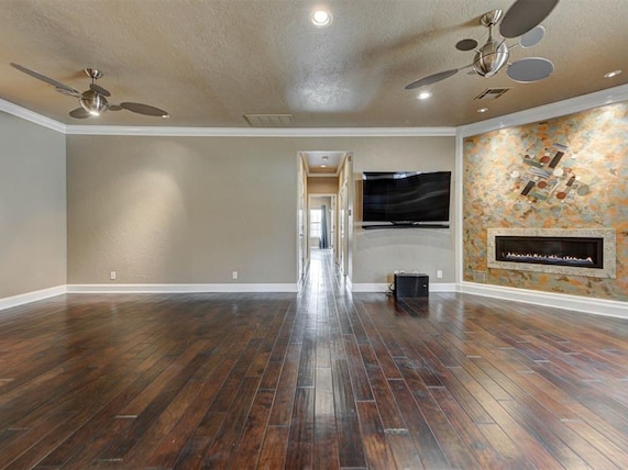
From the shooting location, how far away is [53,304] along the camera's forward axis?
14.4 ft

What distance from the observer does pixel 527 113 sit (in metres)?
4.26

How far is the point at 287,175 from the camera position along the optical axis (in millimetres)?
5177

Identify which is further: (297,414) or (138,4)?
(138,4)

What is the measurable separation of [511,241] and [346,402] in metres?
4.05

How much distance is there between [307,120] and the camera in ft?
15.3

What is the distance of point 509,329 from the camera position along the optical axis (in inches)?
125

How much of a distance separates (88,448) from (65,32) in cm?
323

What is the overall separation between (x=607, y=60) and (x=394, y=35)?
7.77 feet

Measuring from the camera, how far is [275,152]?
5176 mm

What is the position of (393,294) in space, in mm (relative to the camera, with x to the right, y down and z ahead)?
(1355, 1022, 4891)

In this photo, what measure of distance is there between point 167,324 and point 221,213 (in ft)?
7.39

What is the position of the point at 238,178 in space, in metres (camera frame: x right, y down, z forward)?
(-1.34, -1.01, 5.20)

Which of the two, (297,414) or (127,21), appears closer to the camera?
(297,414)

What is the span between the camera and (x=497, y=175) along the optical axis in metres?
4.62

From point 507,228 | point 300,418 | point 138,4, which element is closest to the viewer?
point 300,418

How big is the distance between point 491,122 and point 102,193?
664 centimetres

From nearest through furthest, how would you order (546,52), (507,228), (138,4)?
1. (138,4)
2. (546,52)
3. (507,228)

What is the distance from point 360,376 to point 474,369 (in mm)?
935

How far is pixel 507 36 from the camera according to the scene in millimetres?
2053

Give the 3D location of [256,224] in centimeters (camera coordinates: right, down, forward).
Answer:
(-101, -18, 521)

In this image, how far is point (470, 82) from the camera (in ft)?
11.1
